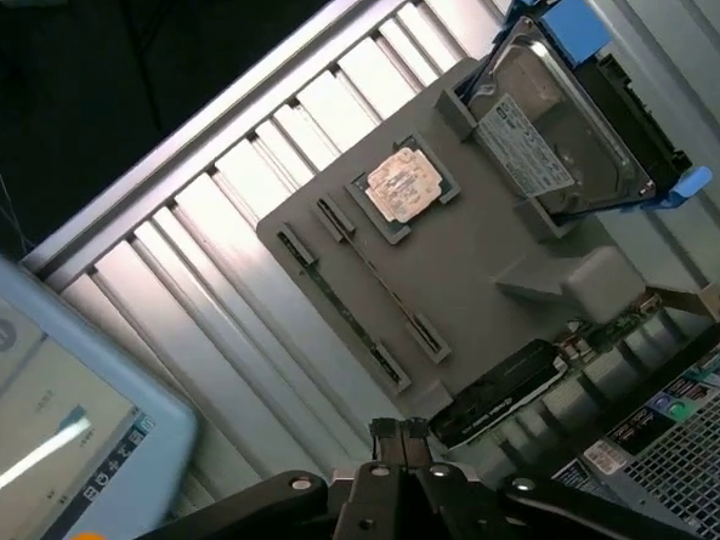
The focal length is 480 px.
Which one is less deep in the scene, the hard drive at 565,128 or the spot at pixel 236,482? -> the hard drive at 565,128
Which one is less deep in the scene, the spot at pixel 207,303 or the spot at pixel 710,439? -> the spot at pixel 710,439
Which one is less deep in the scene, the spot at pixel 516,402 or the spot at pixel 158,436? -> the spot at pixel 516,402
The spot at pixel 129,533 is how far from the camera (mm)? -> about 327 mm
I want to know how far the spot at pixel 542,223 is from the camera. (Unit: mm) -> about 324 mm
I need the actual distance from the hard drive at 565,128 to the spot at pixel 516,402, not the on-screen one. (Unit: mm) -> about 159 mm
